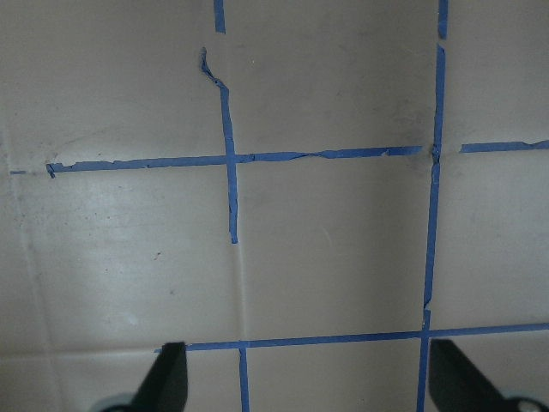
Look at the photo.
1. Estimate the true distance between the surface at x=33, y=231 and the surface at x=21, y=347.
approx 0.159 m
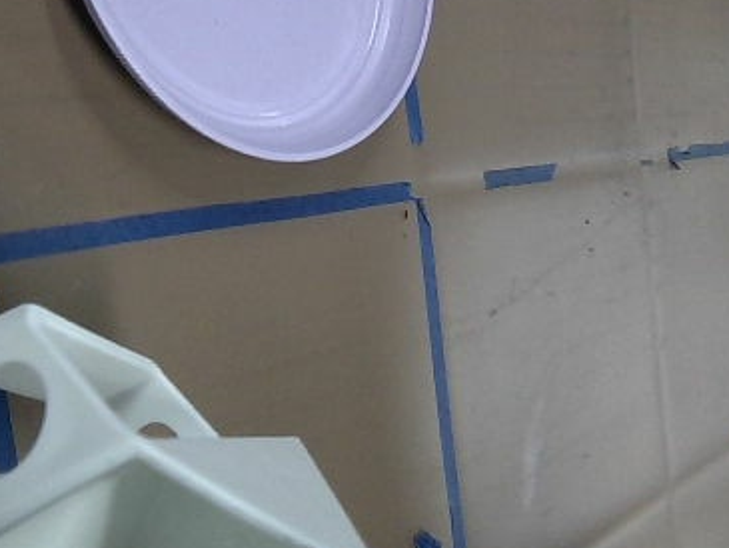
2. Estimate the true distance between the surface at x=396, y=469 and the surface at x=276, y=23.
approx 0.215 m
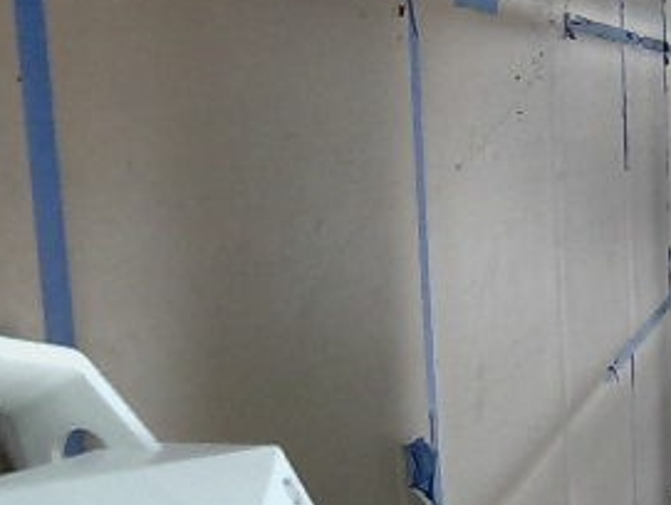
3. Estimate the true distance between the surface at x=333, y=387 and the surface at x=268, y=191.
approx 0.078 m
